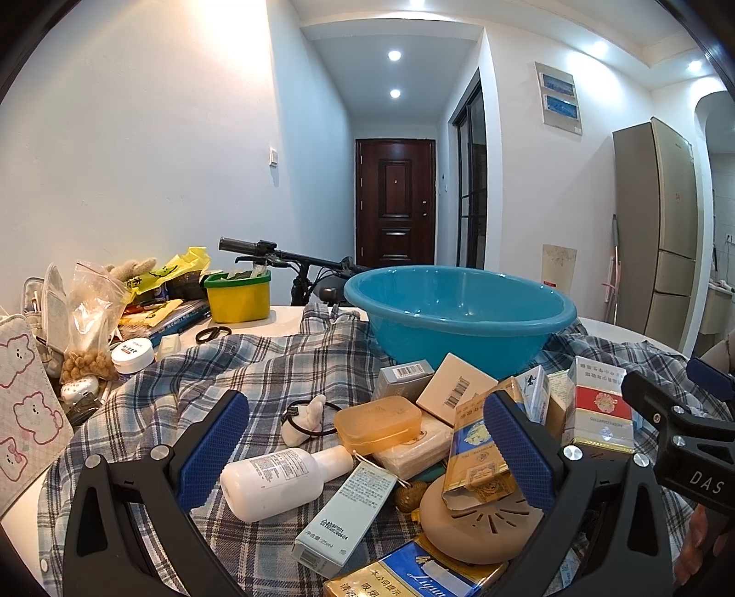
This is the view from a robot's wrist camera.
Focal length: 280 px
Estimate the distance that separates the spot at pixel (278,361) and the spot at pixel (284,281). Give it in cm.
123.0 centimeters
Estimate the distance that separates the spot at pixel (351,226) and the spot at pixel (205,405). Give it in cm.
363.5 centimeters
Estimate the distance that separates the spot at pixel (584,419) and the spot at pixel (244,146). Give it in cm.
129.9 centimeters
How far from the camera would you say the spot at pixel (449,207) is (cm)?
317.9 centimeters
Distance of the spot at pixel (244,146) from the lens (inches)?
37.8 inches
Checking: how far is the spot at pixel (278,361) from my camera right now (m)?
0.335 meters
